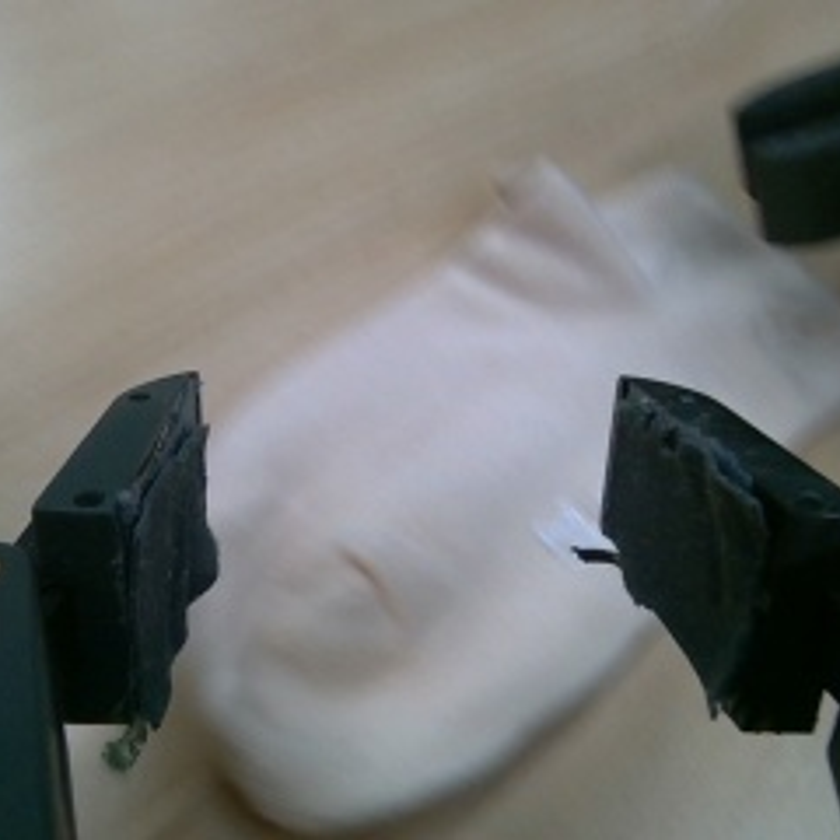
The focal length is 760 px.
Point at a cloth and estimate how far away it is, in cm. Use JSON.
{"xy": [411, 628], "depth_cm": 12.3}
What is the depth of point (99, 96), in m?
0.181
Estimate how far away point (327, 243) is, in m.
0.166
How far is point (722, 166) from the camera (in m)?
0.206
